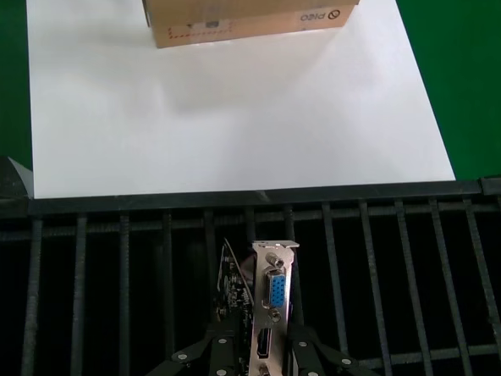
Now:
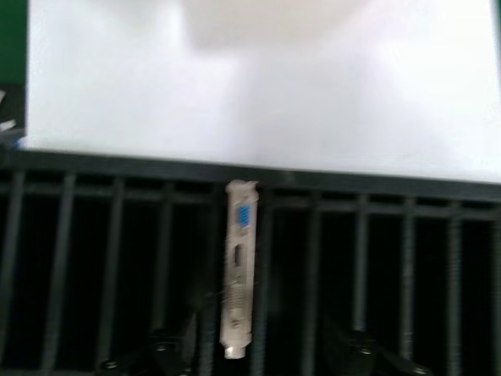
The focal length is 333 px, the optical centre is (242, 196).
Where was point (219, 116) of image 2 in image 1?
[203, 162]
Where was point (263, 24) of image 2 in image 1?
[230, 85]
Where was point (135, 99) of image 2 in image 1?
[130, 156]
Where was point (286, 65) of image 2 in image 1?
[253, 115]
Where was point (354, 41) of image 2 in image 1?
[304, 89]
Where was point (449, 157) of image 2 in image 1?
[397, 171]
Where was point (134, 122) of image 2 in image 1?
[131, 175]
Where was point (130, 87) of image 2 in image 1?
[125, 147]
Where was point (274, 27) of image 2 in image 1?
[239, 86]
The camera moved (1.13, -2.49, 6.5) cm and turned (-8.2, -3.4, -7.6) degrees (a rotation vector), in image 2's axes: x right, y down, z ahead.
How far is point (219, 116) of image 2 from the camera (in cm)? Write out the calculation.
Match in image 1: (203, 162)
Lens distortion: small
With the camera's turn undone = (203, 162) rotated by (8.2, 3.4, 7.6) degrees = (230, 109)
Parallax in x = 230 - 219 = 11 px
Pixels from centre = 230 - 242 = -12 px
Depth = (focal length · move right - pixels from centre · move ahead) / parallax = (333 · 1.13 - (-12) · 6.5) / 11 = (376.29 - (-78)) / 11 = 454.29 / 11 = 41.3 cm
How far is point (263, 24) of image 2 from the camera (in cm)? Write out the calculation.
Match in image 1: (230, 85)
Lens distortion: small
With the camera's turn undone = (230, 85) rotated by (8.2, 3.4, 7.6) degrees = (269, 30)
Parallax in x = 269 - 263 = 6 px, too small to triangulate
Depth by eye ≈ 42.1 cm
